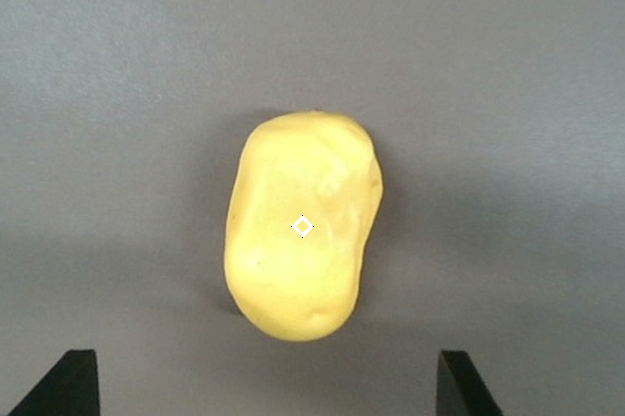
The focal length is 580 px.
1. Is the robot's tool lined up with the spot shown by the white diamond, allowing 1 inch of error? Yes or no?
no
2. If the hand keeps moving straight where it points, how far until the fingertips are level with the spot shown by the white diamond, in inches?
Around 1.6 inches to go.
